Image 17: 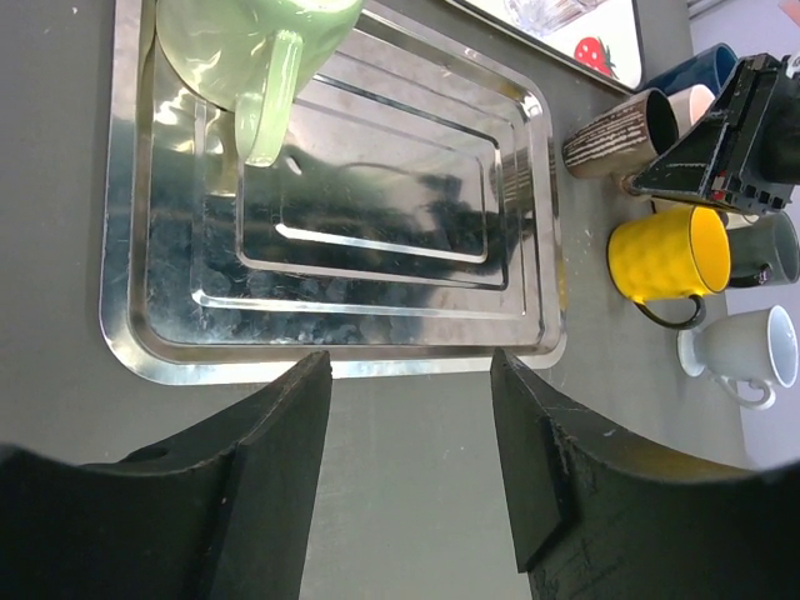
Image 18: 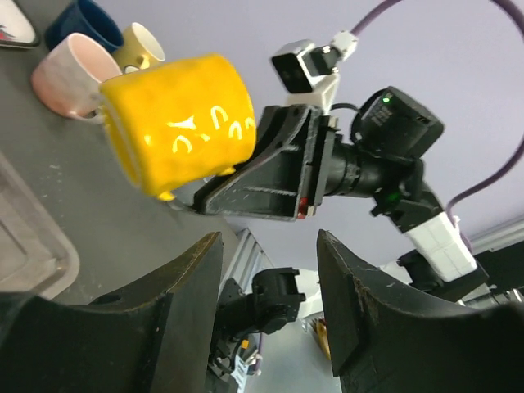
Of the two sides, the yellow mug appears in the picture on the left.
